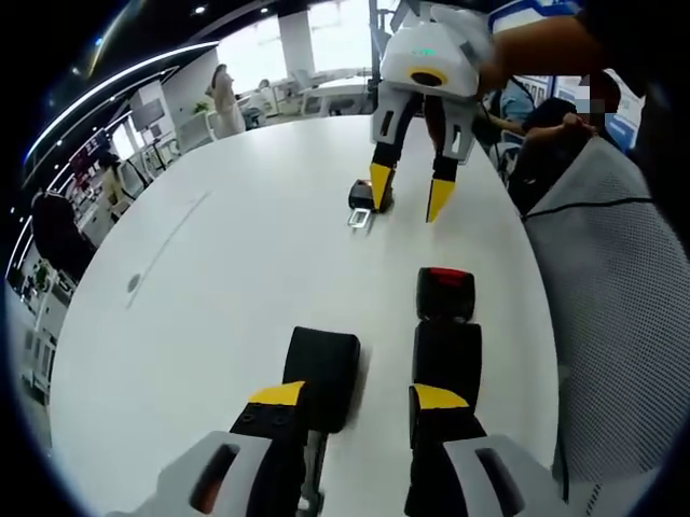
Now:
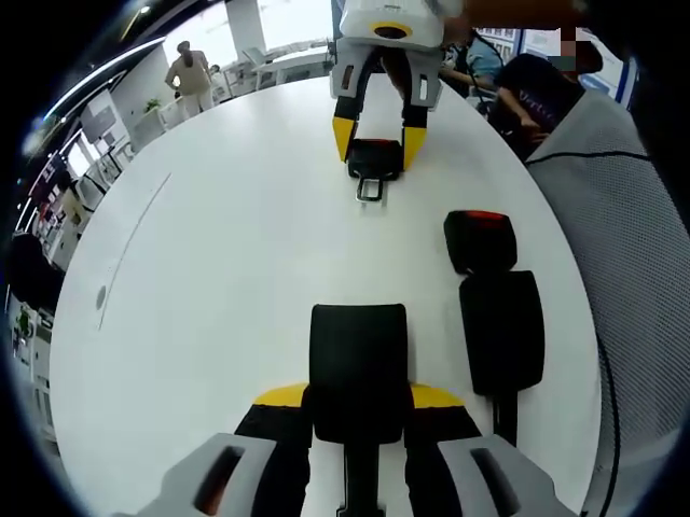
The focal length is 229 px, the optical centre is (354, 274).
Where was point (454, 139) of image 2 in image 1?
[458, 194]
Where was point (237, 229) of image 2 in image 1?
[258, 254]
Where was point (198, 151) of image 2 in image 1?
[238, 174]
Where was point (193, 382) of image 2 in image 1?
[200, 362]
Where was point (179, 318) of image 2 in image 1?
[200, 313]
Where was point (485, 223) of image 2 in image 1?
[448, 279]
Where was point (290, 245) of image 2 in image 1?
[295, 275]
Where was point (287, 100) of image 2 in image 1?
[321, 138]
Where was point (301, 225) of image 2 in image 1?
[306, 261]
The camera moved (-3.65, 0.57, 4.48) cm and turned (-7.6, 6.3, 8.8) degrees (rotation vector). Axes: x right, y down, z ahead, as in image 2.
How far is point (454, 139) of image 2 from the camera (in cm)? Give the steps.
Match in image 1: (458, 194)
Lens distortion: too large to triangulate
Depth ≈ 24.6 cm
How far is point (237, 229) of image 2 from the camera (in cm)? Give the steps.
Match in image 1: (258, 254)
Lens distortion: too large to triangulate
Depth ≈ 19.0 cm
